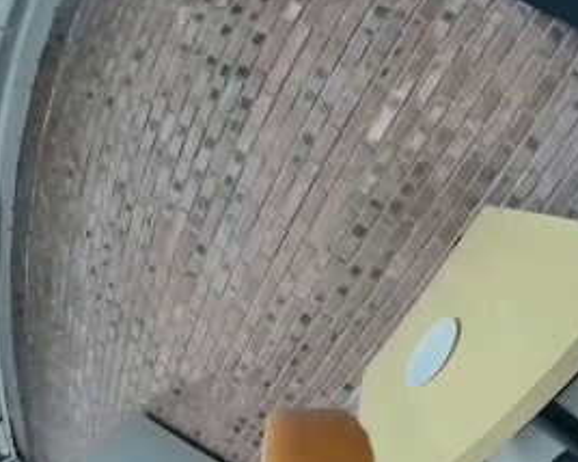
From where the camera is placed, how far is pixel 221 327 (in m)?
1.34

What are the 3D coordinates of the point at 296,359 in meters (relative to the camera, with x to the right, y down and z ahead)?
(0.030, 0.518, 1.262)

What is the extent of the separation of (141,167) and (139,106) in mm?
238

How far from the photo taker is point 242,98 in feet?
3.84

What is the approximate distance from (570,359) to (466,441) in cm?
16.5

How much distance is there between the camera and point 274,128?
1.16 meters

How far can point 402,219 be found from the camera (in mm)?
1086

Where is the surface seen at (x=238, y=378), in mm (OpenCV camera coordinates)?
(-237, 655, 1360)

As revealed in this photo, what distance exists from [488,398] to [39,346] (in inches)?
95.01

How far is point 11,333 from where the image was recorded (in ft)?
6.03

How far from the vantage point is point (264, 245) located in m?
1.23

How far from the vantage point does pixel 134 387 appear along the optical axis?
156.0 centimetres

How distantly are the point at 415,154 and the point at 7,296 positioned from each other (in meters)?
2.40

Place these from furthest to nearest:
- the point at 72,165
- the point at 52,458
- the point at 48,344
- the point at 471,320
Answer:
the point at 52,458 → the point at 48,344 → the point at 72,165 → the point at 471,320

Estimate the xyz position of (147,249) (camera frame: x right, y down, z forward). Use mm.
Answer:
(-606, 57, 1374)

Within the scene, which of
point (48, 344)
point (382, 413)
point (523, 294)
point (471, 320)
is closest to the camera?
point (523, 294)

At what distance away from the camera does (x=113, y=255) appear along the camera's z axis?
56.49 inches

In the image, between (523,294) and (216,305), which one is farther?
(216,305)

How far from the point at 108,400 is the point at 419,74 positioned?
220.1 centimetres

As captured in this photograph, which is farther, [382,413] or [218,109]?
[218,109]

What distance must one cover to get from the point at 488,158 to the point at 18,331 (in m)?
2.73

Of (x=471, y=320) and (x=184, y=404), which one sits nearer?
(x=471, y=320)

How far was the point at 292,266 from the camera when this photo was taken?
1.21m
